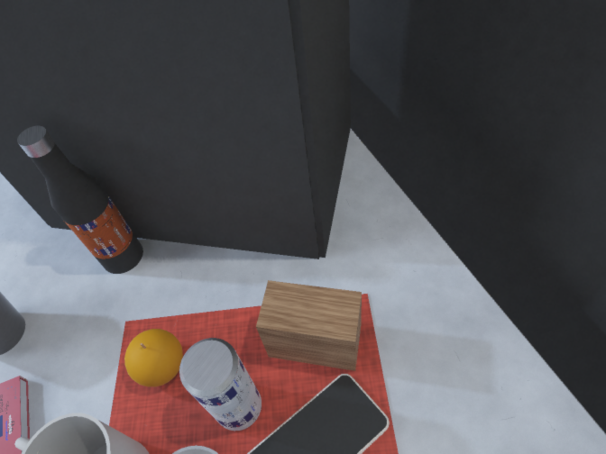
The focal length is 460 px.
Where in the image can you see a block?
(311,324)

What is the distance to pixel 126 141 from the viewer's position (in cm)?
49.2

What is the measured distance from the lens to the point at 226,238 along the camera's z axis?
2.019 feet

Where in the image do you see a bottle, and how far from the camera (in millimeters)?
(83,204), 518 millimeters

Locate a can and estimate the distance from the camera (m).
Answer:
(221, 383), 0.388 m

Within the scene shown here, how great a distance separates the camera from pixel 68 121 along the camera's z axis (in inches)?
18.97

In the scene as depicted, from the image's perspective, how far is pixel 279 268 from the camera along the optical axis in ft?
2.002

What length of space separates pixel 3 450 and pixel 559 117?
2.402ft

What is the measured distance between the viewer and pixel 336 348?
474 mm

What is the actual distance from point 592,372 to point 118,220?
2.308 feet

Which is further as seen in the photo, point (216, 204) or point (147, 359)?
point (216, 204)

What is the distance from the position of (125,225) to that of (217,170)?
0.180 metres

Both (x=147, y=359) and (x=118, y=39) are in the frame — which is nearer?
(x=118, y=39)

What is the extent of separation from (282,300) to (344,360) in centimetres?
9.6

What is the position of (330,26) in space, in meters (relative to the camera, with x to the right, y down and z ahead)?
(0.028, -0.206, 0.470)

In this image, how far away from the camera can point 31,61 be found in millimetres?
423

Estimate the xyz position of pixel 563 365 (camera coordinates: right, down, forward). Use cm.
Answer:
(41.4, 22.0, 74.6)

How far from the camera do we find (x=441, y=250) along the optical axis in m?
0.604

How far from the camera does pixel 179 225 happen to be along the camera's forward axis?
2.010 feet
